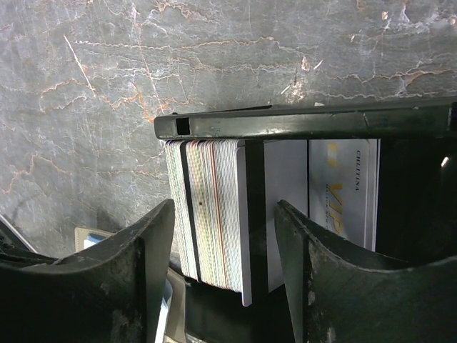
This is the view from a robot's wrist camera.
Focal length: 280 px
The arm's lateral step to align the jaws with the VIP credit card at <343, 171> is 2.2 inches right.
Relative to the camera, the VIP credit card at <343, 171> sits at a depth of 5.2 inches.
